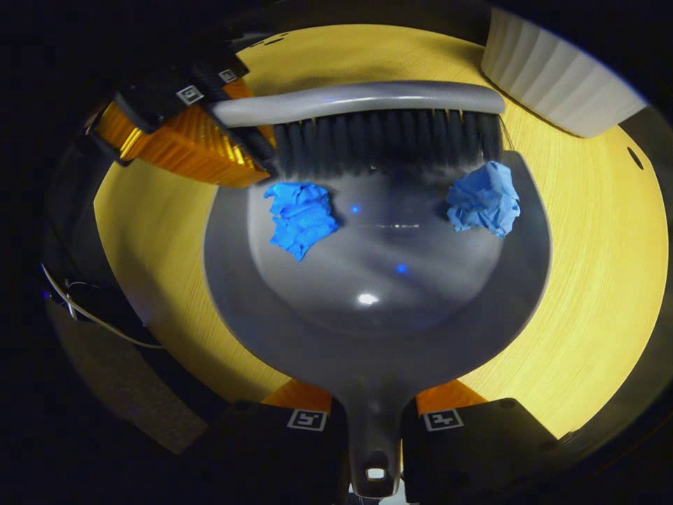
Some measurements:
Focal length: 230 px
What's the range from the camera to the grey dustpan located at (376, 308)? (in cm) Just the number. 14.2
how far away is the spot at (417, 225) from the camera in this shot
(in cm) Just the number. 13.9
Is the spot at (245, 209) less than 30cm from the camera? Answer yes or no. Yes.
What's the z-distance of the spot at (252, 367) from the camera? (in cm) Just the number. 16.4
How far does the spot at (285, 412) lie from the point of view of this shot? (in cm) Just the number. 6.4
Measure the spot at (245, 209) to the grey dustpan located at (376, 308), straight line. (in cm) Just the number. 12.6
